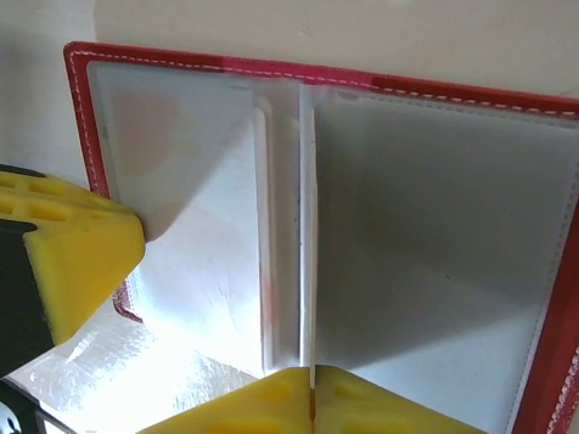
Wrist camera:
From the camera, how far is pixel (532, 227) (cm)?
Around 9.9 cm.

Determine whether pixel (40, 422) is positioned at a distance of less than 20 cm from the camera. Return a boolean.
False

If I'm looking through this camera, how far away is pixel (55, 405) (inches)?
It's roughly 11.0 in from the lens.

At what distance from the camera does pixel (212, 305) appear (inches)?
Looks like 6.1 in.

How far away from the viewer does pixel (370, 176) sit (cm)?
About 11.3 cm.

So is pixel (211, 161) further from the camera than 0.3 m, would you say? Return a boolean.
False

